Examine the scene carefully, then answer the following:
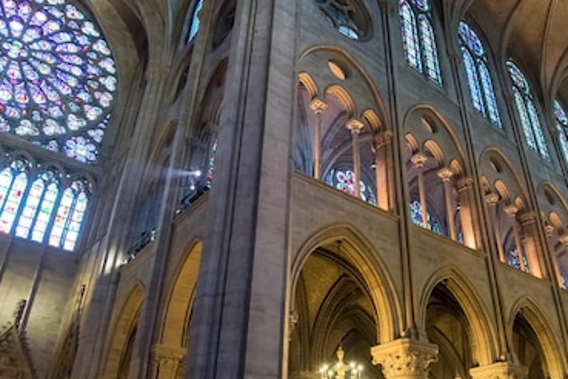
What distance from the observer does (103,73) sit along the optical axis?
20.9 metres

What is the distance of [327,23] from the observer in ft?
39.9

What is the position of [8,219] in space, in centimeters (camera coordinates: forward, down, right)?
(1701, 87, -804)

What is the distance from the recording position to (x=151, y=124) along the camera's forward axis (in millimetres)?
15962

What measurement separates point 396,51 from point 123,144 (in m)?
9.45

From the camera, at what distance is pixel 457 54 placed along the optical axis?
1621 cm

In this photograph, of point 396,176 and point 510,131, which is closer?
point 396,176

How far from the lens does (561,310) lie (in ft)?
43.3

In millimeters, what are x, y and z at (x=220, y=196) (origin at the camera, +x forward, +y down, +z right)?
(8605, 103, -955)

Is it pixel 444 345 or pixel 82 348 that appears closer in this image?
pixel 82 348

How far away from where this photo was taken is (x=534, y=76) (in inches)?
802

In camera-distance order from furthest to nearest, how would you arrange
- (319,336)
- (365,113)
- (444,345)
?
(444,345)
(319,336)
(365,113)

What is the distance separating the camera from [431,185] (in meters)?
19.5

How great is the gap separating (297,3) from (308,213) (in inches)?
186

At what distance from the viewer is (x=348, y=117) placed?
11876mm

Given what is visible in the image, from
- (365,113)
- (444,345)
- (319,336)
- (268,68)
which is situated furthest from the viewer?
(444,345)

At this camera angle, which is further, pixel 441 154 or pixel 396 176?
pixel 441 154

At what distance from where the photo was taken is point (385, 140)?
12.0 meters

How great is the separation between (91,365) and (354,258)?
21.2ft

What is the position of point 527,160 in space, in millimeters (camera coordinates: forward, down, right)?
(16030, -876, 7512)

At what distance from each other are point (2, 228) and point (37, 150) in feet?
9.07

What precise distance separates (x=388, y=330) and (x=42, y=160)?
1321cm

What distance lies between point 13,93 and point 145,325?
454 inches
